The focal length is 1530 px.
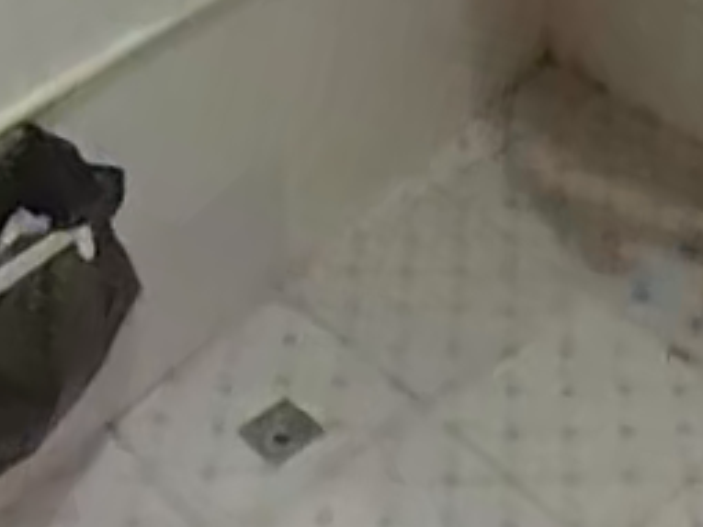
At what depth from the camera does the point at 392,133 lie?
2.105 meters

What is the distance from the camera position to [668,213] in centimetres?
200.9

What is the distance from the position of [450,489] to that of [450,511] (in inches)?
1.07

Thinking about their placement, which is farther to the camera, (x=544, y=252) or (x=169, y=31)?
(x=544, y=252)

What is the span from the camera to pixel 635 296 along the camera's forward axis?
194.3 cm

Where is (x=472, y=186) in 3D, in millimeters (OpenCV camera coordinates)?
(162, -103, 2049)

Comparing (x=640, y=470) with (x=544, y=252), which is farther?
(x=544, y=252)

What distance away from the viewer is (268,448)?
1.792 metres

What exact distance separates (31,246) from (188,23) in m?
0.436

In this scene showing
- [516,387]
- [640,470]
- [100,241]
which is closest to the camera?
[100,241]

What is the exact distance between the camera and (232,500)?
173.5 cm

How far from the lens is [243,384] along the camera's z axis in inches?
71.79

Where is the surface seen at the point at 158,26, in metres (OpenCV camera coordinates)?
(-0.221, -0.274, 1.798)

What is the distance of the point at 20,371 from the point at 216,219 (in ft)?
1.525

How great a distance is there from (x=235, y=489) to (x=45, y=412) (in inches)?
11.33

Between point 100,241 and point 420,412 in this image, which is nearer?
point 100,241

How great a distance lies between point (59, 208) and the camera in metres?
1.512

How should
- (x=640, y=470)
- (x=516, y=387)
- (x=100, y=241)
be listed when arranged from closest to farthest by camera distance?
1. (x=100, y=241)
2. (x=640, y=470)
3. (x=516, y=387)

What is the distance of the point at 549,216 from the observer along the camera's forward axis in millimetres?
2015

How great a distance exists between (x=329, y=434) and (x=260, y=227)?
277mm

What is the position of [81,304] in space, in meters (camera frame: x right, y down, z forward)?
(-0.252, 0.037, 1.495)

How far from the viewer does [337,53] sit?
77.00 inches

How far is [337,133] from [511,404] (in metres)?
0.437
